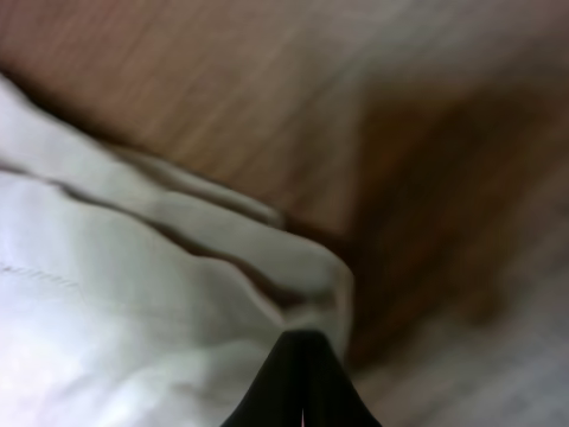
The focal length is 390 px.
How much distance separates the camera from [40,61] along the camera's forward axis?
103 mm

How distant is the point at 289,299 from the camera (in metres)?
0.09

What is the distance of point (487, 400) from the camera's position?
86 mm

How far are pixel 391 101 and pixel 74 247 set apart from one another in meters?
0.09

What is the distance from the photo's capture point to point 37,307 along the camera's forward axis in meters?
0.12

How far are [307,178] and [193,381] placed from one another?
0.220 ft

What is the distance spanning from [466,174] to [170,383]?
0.320ft

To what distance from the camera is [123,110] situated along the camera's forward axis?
0.324 ft

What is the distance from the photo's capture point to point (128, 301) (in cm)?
10.9

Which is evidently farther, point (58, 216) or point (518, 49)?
point (58, 216)

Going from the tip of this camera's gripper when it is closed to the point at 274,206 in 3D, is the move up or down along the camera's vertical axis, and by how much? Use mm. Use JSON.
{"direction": "up", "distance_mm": 36}

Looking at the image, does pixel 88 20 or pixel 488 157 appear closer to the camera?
pixel 488 157

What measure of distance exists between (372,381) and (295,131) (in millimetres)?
64

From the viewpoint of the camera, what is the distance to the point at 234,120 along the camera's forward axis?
90 millimetres

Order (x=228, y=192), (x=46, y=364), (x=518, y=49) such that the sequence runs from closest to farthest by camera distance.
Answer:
(x=518, y=49)
(x=228, y=192)
(x=46, y=364)

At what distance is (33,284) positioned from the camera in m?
0.12

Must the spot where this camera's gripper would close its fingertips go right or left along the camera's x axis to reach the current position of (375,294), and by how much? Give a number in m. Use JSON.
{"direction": "right", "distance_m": 0.017}

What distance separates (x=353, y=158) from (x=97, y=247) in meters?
0.07

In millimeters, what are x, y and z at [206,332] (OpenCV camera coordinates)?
(-21, 32, 104)

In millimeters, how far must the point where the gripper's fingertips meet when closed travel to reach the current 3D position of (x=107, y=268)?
58

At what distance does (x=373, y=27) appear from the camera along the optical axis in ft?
0.25

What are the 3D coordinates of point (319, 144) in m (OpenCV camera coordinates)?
(0.008, -0.015, 0.085)

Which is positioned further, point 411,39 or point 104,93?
point 104,93

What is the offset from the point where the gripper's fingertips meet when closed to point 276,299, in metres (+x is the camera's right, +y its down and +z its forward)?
(-0.006, -0.013, 0.000)

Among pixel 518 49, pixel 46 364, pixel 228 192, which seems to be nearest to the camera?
pixel 518 49

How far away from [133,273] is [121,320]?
0.055 ft

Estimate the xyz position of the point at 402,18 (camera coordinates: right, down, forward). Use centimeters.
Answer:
(2.3, -3.8, 7.4)
